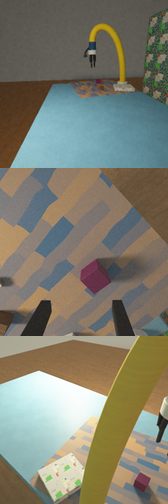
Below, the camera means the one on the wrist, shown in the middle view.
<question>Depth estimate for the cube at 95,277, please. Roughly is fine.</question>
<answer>About 23 cm.</answer>
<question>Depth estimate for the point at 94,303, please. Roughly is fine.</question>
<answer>About 29 cm.</answer>
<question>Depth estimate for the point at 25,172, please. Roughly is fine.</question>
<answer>About 21 cm.</answer>
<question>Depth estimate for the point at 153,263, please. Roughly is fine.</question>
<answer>About 26 cm.</answer>
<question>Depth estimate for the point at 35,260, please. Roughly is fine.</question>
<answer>About 26 cm.</answer>
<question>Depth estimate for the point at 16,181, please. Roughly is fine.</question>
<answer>About 22 cm.</answer>
